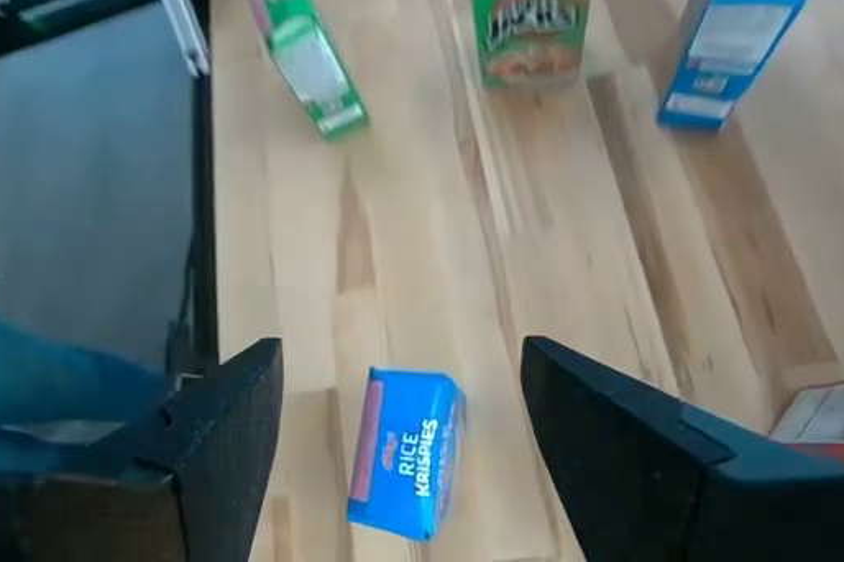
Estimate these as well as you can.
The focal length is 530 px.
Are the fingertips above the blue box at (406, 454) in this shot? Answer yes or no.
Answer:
Yes.
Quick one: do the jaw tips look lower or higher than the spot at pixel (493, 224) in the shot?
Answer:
The jaw tips are lower in the shot.
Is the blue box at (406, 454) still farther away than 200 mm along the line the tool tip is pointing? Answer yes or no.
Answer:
No
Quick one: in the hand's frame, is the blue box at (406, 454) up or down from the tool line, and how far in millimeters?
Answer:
Offset is 108 mm down.
